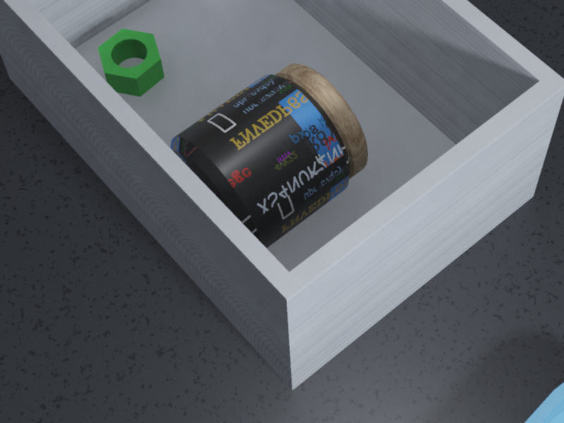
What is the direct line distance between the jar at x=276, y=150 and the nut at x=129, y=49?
Around 18.2 cm, point to point.
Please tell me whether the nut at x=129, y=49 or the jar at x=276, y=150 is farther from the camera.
The nut is the farther one.
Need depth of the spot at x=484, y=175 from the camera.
Around 63.7 cm.
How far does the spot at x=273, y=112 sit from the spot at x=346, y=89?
~12.5 cm
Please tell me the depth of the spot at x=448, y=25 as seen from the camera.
The depth is 66.6 cm.
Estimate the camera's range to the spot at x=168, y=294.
Depth: 70.1 cm.
